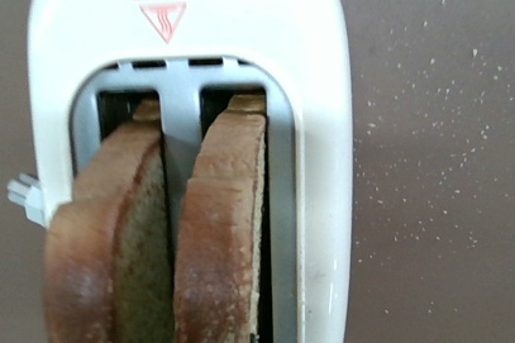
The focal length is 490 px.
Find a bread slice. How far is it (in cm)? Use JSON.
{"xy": [217, 265], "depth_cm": 12.2}
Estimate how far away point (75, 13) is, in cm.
18.0
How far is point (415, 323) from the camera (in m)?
0.367
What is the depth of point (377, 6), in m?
0.319
